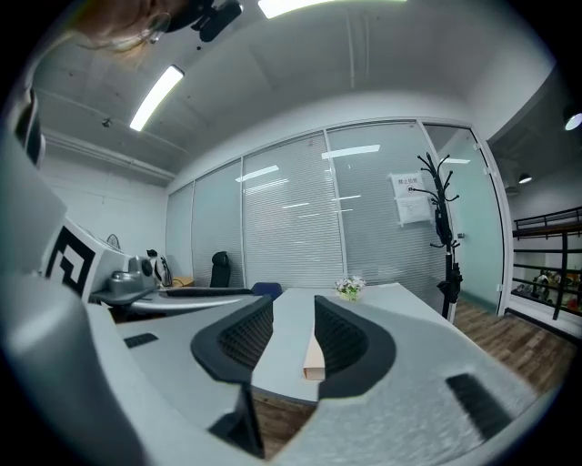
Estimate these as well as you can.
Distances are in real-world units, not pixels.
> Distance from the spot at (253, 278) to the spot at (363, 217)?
Around 127.6 cm.
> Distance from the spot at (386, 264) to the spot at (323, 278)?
Around 56.7 cm.
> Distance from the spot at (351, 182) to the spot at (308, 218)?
Around 53.0 cm.
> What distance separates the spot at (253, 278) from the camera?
Around 144.4 cm.
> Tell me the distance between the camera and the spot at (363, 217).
Around 112.5 cm.
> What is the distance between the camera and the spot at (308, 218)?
Around 129.4 cm.
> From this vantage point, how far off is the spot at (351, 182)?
Around 118.3 cm.
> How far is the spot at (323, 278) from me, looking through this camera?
Around 119.3 cm.
